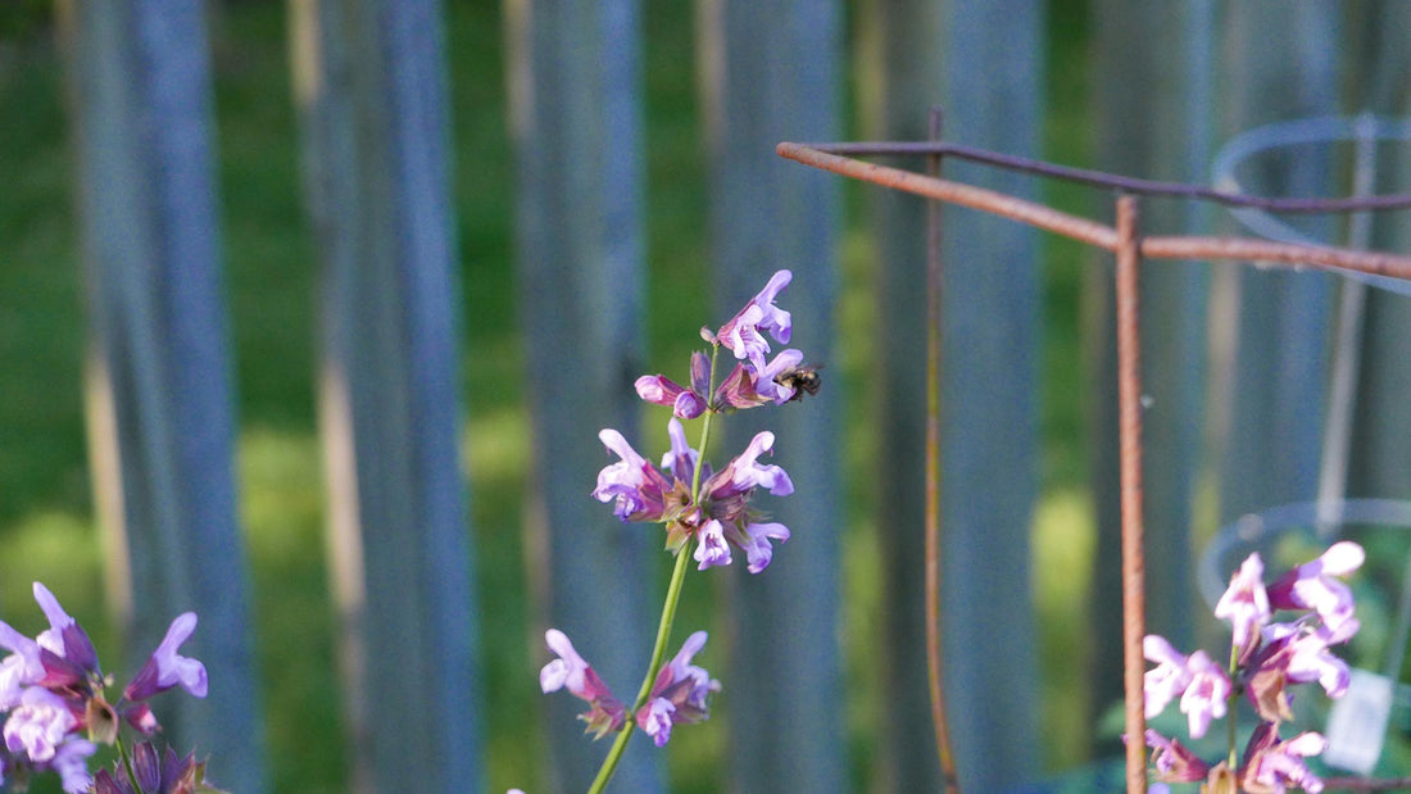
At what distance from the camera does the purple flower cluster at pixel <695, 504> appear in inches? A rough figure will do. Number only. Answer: 20
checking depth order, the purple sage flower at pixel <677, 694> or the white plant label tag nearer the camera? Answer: purple sage flower
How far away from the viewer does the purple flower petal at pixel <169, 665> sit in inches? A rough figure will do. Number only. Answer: 21
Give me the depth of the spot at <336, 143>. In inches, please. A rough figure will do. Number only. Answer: 39
